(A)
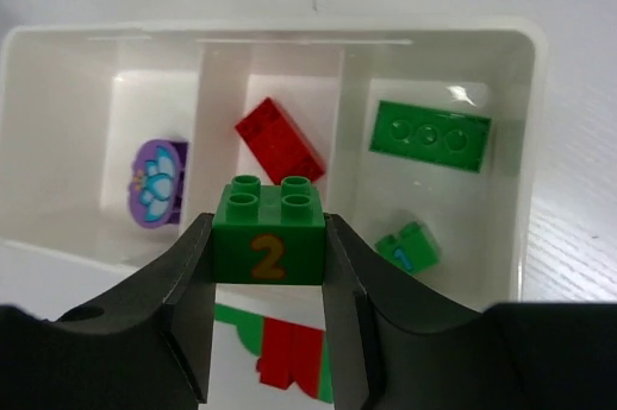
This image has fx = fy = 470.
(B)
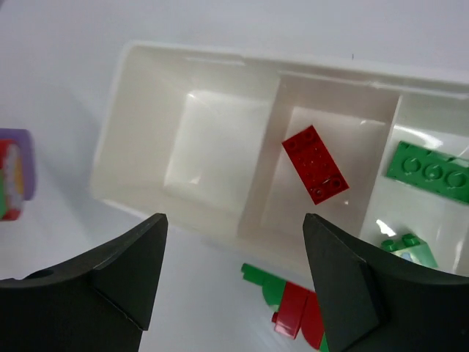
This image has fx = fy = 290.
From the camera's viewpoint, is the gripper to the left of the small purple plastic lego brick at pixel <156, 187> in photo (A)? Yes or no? no
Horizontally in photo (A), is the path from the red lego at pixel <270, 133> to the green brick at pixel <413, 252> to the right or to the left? right
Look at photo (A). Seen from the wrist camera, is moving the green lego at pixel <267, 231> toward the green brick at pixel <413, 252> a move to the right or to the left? right
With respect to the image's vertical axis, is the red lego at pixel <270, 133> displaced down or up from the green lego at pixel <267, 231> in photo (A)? up
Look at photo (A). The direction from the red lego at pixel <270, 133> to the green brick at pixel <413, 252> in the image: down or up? down
